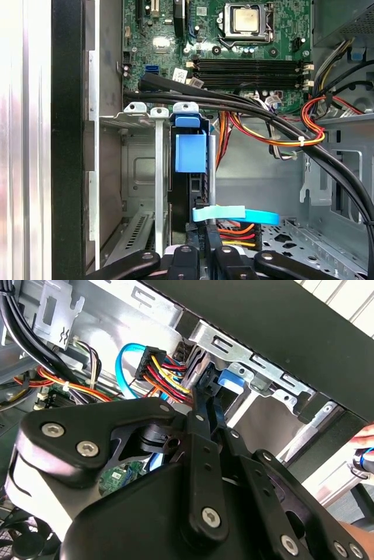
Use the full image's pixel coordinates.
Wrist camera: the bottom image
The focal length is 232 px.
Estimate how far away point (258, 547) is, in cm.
6.9
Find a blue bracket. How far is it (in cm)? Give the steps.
Position in the image: (231, 375)
Edge pixels: (219, 375), (243, 387)
Size in the image = sqrt((243 - 219)^2 + (387 - 375)^2) = 27 px
Physical size ≈ 1.7 cm
Depth = focal length * physical size / size in the image = 232 * 1.7 / 27 = 14.6 cm
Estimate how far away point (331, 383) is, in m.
0.129
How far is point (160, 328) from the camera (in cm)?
27.9
